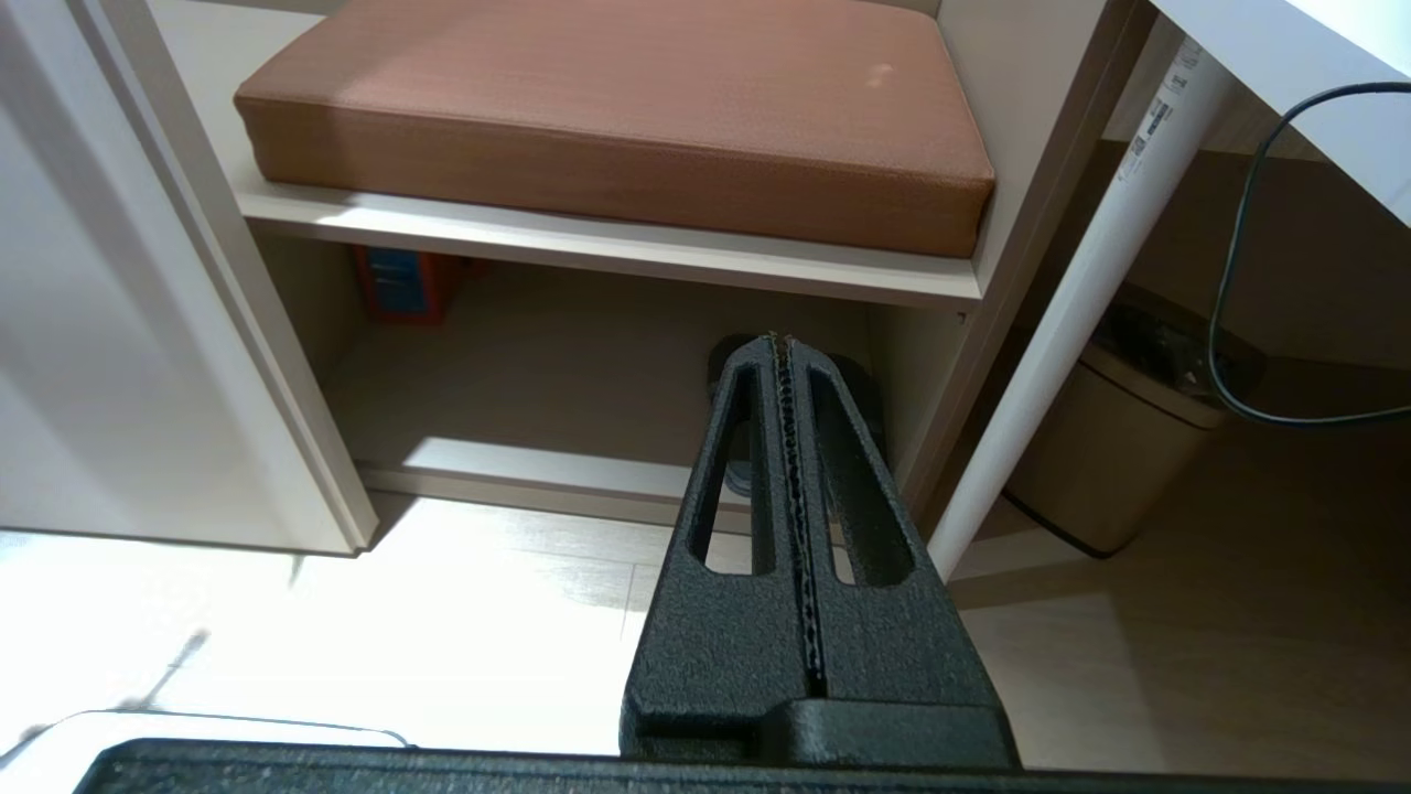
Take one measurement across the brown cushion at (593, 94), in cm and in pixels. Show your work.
Physical span ≈ 67.8 cm
Opposite edges: (272, 58), (982, 138)
Span in the image = √((982 - 272)² + (138 - 58)²) = 714 px
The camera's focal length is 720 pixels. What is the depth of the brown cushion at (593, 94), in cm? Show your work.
Distance = focal length × physical span / span in the image = 720 × 67.8 / 714 = 68.4 cm
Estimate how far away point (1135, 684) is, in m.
0.861
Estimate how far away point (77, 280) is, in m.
0.600
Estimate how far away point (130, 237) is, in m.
0.569
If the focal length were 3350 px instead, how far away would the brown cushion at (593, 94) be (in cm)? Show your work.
Distance = focal length × physical span / span in the image = 3350 × 67.8 / 714 = 318.1 cm
